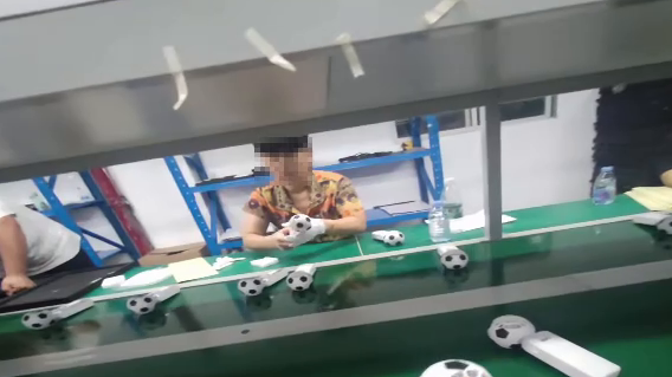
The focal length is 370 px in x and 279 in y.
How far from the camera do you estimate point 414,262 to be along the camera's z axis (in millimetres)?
1399

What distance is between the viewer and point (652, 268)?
68.3 centimetres

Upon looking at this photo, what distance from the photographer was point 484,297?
2.223 feet

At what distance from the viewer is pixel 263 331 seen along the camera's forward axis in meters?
0.675

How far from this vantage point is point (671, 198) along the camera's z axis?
4.158 feet

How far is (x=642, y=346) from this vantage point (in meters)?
0.452
